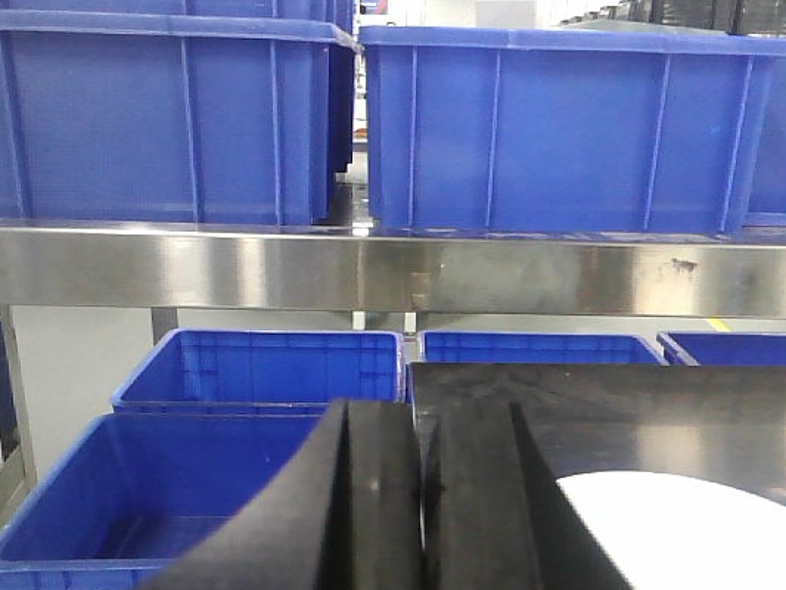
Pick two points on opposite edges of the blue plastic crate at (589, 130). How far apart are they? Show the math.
True size ~ 32.6 cm
Opposite edges: (369, 127), (758, 134)
Apparent size = sqrt((758 - 369)**2 + (134 - 127)**2) = 389 px
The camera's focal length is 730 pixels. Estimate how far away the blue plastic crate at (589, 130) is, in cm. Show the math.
Depth = focal length * true size / apparent size = 730 * 32.6 / 389 = 61.2 cm
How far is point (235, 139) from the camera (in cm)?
57.6
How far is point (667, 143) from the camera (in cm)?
61.4
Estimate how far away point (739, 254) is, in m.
0.550
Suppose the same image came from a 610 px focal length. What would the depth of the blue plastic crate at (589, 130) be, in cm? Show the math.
Depth = focal length * true size / apparent size = 610 * 32.6 / 389 = 51.1 cm
